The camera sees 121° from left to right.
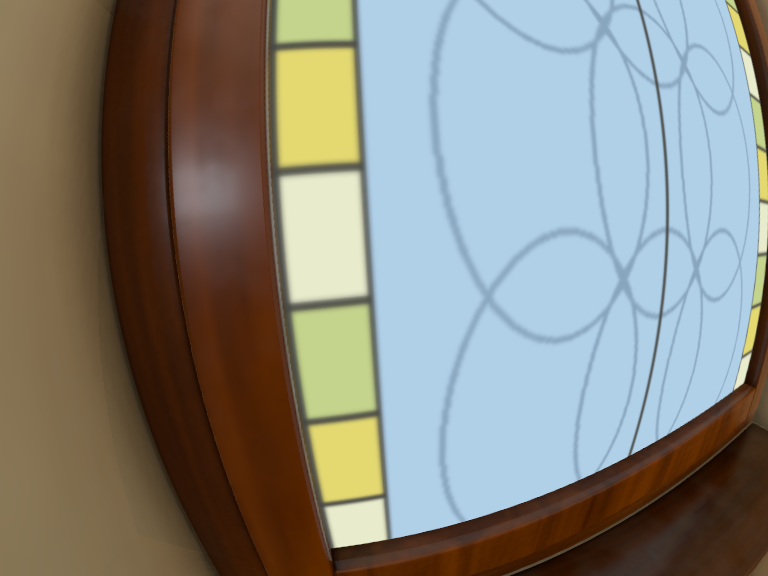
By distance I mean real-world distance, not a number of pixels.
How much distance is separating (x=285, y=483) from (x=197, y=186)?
0.497 ft

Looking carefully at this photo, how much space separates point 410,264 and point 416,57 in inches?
4.32

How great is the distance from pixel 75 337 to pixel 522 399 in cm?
24.5

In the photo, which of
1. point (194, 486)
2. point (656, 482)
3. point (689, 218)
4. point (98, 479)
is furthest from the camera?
point (656, 482)

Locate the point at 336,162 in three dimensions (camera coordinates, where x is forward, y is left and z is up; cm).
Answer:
(16.6, 2.3, 6.0)

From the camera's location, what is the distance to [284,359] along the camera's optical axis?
15.6 centimetres

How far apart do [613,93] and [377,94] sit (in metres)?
0.17

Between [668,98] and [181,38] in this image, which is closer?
[181,38]

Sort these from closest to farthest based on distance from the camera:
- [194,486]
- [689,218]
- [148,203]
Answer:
[148,203], [194,486], [689,218]

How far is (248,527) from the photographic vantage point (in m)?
0.17

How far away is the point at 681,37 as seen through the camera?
19.5cm

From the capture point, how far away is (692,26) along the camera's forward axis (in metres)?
0.20

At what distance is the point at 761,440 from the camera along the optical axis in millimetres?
294

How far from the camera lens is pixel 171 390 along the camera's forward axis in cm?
15.9

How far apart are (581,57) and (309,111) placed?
179 mm

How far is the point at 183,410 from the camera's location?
0.16m

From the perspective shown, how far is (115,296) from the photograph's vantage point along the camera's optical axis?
144 millimetres

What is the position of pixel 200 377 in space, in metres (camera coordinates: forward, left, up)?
(0.149, 0.084, -0.041)

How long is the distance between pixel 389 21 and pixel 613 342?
253mm

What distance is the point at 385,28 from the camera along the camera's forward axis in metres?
0.16

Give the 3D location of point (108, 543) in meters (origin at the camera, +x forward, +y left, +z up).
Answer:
(0.092, 0.113, -0.105)

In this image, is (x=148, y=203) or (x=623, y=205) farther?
(x=623, y=205)

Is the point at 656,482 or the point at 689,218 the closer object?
the point at 689,218
